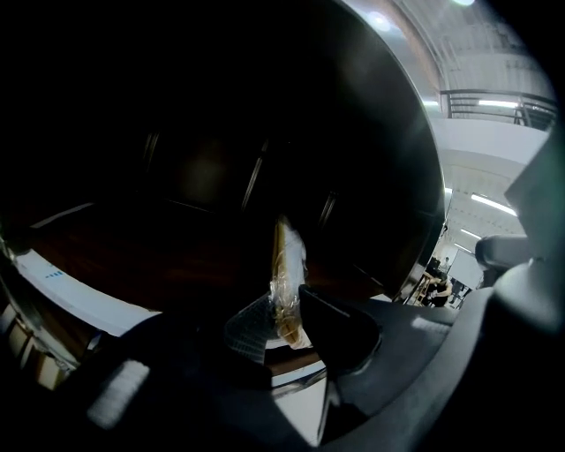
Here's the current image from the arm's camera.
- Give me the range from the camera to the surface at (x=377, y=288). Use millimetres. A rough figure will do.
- 299 mm
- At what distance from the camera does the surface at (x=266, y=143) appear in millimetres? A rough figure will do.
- 409 mm
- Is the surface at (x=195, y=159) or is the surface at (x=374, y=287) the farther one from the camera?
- the surface at (x=195, y=159)
